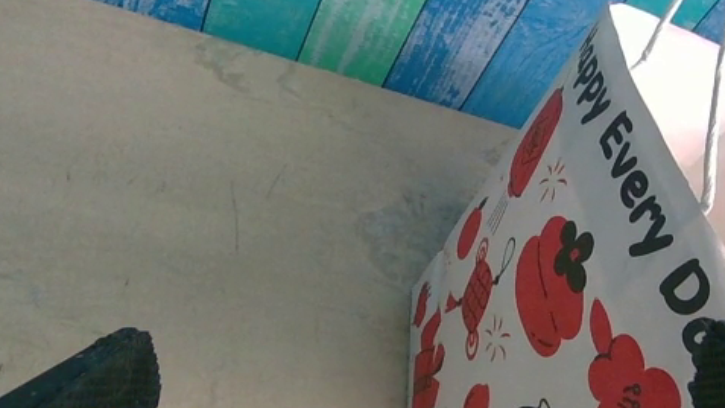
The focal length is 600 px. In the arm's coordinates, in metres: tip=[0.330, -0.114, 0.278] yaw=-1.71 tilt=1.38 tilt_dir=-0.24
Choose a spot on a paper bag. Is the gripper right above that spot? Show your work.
Paper bag: pixel (587, 350)
Going straight down, the gripper lands: below the picture
Offset right in the picture ≈ 0.100 m
Offset up in the picture ≈ 0.069 m
Picture right, in the arm's axes = (cos(yaw), sin(yaw)) = (cos(-1.71), sin(-1.71)) = (-0.139, -0.990)
Picture up, in the arm's axes = (-sin(yaw), cos(yaw)) = (0.990, -0.139)
Move = offset right × picture right + offset up × picture up = 0.100 × (-0.139, -0.990) + 0.069 × (0.990, -0.139) = (0.054, -0.109) m
Goal = tip + move = (0.330, -0.114) + (0.054, -0.109) = (0.384, -0.223) m
Distance to move = √(0.054² + (-0.109)²) = 0.122 m
Lined up (within 0.02 m)? 0.122 ≥ 0.02, so no
